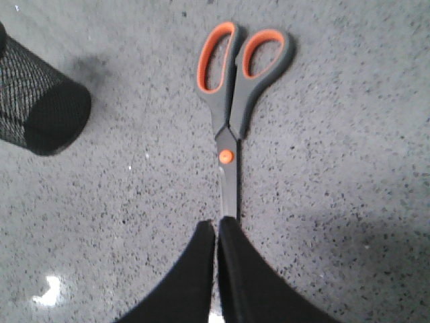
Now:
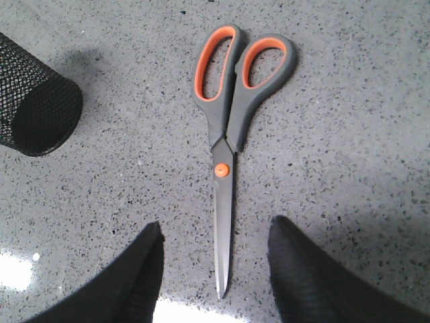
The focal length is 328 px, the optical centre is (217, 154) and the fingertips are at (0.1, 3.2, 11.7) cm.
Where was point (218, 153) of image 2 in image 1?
[222, 140]
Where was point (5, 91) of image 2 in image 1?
[18, 91]
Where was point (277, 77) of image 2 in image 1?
[276, 66]
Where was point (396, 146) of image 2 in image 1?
[395, 123]
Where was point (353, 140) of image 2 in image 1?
[353, 121]
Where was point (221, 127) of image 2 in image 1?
[224, 117]
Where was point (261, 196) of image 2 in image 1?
[266, 179]
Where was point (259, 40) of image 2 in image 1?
[257, 33]
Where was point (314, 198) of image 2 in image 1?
[317, 177]
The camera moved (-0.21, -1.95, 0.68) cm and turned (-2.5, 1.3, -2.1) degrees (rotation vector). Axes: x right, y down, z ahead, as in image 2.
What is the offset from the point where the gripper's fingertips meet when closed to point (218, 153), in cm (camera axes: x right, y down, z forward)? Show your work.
Match in image 1: (222, 140)
Lens distortion: small
With the camera's turn undone = (222, 140) rotated by (2.5, -1.3, 2.1) degrees = (215, 126)
Disparity in y = 126 - 153 = -27 px
Pixels from centre = 126 - 154 = -28 px
Depth = (focal length · move down - pixels from centre · move ahead) / disparity = (328 · (-1.95) - (-28) · 0.68) / (-27) = (-639.6 - (-19.04)) / (-27) = -620.56 / (-27) = 23.0 cm
Right of the camera = (x - centre x) · depth / focal length = (218 - 217) · 23.0 / 328 = 0.1 cm
Down from the camera = (y - centre y) · depth / focal length = (153 - 154) · 23.0 / 328 = -0.1 cm
Offset = (right, down, depth) - fingertips = (0.1, -0.1, 23.0) - (0.1, 3.2, 11.7) = (0.0, -3.3, 11.3) cm
Between the fingers? no
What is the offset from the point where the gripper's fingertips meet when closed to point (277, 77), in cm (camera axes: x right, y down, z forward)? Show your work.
Match in image 1: (276, 66)
Lens distortion: small
With the camera's turn undone = (276, 66) rotated by (2.5, -1.3, 2.1) degrees = (273, 53)
Disparity in y = 53 - 77 = -24 px
Pixels from centre = 53 - 154 = -101 px
Depth = (focal length · move down - pixels from centre · move ahead) / disparity = (328 · (-1.95) - (-101) · 0.68) / (-24) = (-639.6 - (-68.68)) / (-24) = -570.92 / (-24) = 23.8 cm
Right of the camera = (x - centre x) · depth / focal length = (277 - 217) · 23.8 / 328 = 4.4 cm
Down from the camera = (y - centre y) · depth / focal length = (77 - 154) · 23.8 / 328 = -5.6 cm
Offset = (right, down, depth) - fingertips = (4.4, -5.6, 23.8) - (0.1, 3.2, 11.7) = (4.3, -8.8, 12.1) cm
Between the fingers? no
